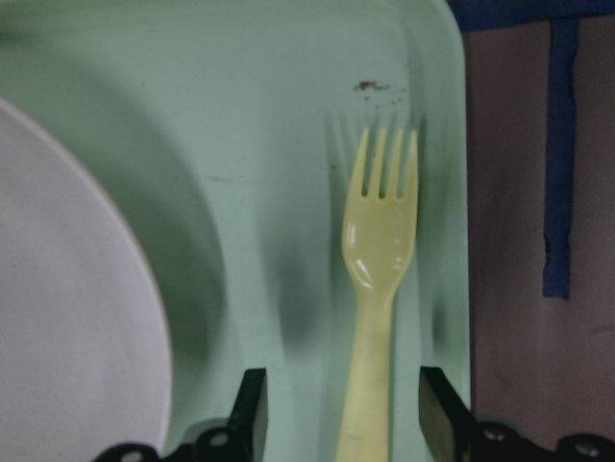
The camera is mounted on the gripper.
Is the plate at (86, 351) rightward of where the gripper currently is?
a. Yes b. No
b.
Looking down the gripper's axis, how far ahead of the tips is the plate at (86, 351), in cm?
0.5 cm.
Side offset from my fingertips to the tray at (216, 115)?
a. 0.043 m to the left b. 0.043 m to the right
a.
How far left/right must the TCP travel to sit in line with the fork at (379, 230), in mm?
12 mm to the right.
